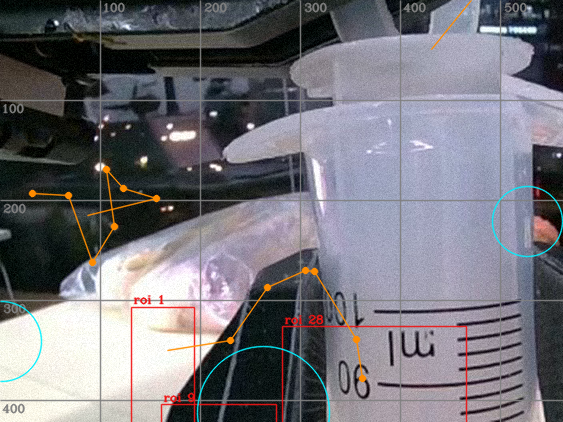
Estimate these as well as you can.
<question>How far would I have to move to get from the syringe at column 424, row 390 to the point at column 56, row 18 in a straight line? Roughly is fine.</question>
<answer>about 0.07 m</answer>
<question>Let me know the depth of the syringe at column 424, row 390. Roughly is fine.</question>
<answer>about 0.08 m</answer>
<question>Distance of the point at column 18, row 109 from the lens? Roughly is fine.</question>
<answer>about 0.10 m</answer>
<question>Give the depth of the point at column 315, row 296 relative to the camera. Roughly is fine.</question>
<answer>about 0.09 m</answer>
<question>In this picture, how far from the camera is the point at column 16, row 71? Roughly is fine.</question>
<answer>about 0.10 m</answer>
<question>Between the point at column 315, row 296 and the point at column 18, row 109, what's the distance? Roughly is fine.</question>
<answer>about 0.06 m</answer>
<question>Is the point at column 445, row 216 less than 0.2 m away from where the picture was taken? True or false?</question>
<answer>true</answer>
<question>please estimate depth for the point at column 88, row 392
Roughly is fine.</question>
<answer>about 0.51 m</answer>
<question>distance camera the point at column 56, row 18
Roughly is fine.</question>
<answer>about 0.09 m</answer>
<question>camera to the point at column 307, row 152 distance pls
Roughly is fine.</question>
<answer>about 0.10 m</answer>
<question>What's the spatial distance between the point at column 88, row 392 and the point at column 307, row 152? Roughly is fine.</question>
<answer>about 0.46 m</answer>
